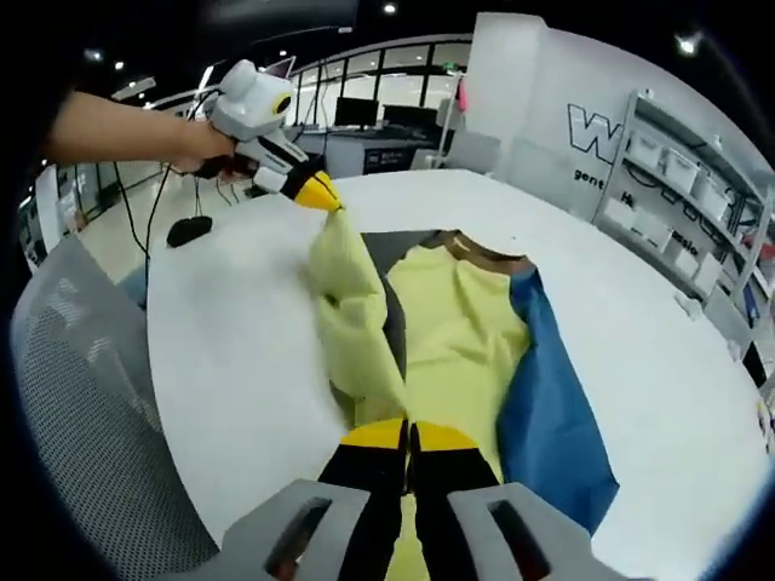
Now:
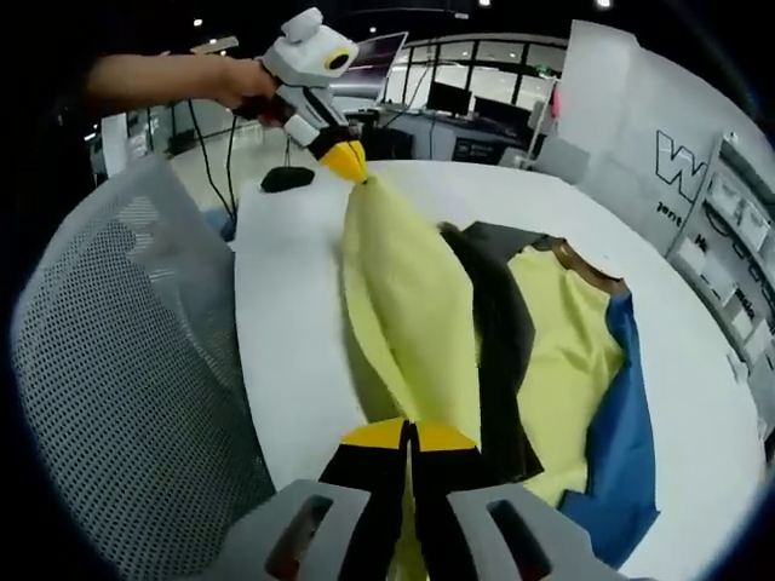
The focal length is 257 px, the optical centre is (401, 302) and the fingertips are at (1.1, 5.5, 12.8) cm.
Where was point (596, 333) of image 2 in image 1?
[492, 319]
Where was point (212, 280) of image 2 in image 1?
[132, 347]
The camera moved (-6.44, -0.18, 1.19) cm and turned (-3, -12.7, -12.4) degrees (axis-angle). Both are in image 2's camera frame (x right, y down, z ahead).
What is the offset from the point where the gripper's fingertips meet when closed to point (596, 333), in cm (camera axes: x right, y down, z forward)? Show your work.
In image 1: (492, 319)
Lens distortion: too large to triangulate
Depth by eye: about 22.1 cm
Right of the camera: about 21.4 cm
Down from the camera: about 3.4 cm
From the fingertips = (right, down, depth) - fingertips = (21.4, 3.4, 22.1) - (1.1, 5.5, 12.8) = (20.3, -2.1, 9.3) cm
Would closing now pinch that exact spot? no
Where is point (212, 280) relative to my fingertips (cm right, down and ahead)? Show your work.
In image 1: (132, 347)
Lens distortion: too large to triangulate
Depth by eye: about 19.8 cm
Right of the camera: about -18.3 cm
Down from the camera: about -2.2 cm
From the fingertips = (right, down, depth) - fingertips = (-18.3, -2.2, 19.8) - (1.1, 5.5, 12.8) = (-19.4, -7.7, 7.0) cm
Would closing now pinch that exact spot? no
